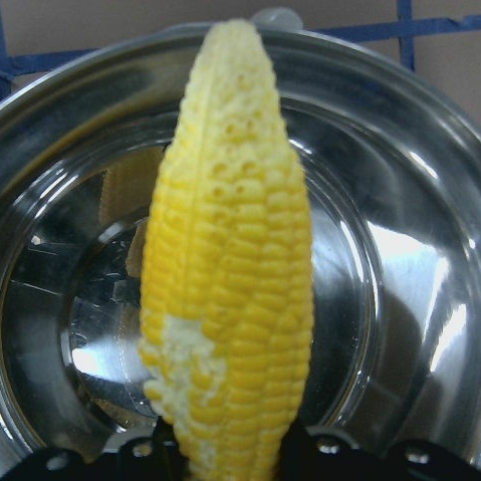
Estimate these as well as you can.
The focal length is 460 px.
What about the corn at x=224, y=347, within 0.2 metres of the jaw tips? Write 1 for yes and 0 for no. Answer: 1
